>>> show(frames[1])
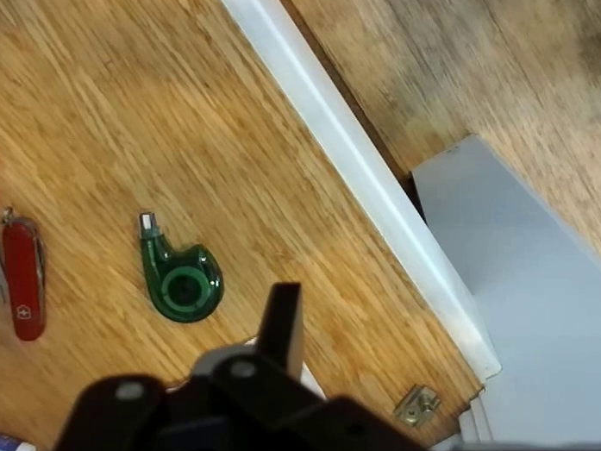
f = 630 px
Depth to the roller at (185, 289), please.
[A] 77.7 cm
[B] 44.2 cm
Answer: B
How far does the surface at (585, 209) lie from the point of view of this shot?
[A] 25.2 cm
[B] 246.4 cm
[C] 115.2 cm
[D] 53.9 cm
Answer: C
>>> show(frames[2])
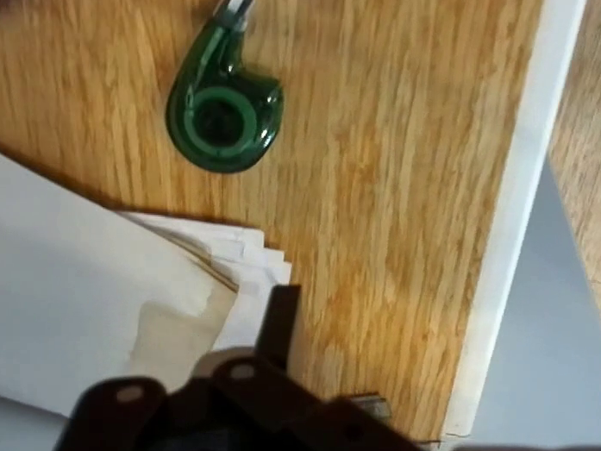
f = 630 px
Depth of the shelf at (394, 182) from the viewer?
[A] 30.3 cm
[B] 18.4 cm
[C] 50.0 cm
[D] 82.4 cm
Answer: A
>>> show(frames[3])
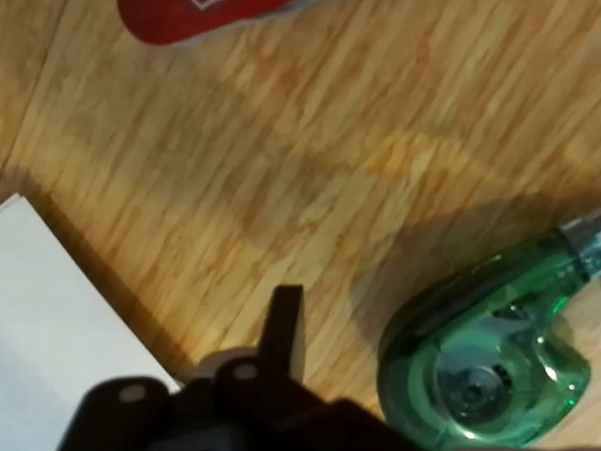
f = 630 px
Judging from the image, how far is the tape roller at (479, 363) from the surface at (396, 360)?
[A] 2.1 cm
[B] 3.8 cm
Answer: A
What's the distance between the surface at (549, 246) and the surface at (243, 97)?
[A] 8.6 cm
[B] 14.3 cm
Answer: A
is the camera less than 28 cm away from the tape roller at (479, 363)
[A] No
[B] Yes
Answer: B
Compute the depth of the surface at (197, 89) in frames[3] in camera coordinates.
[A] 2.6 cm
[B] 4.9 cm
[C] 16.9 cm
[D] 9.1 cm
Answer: C
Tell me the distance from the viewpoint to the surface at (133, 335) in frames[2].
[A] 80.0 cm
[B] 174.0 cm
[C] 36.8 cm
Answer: C
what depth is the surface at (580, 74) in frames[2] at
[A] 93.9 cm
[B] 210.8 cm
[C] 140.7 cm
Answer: A
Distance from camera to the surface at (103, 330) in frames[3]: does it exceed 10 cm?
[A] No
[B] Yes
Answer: B
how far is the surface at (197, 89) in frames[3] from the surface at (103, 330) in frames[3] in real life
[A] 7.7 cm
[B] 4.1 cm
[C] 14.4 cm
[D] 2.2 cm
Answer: A
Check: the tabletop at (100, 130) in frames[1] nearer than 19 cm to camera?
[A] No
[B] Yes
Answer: A
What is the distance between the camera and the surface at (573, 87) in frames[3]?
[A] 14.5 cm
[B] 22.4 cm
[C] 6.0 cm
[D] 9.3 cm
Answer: A
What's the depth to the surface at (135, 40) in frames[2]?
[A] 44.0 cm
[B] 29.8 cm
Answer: B
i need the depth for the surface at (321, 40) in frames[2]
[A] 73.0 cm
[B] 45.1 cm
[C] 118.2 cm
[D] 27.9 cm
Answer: D
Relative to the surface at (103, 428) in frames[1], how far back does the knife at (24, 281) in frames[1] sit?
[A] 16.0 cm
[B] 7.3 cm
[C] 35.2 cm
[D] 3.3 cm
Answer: C
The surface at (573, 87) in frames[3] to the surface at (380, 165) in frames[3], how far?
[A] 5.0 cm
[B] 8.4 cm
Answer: A
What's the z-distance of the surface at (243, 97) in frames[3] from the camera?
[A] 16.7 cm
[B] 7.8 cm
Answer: A
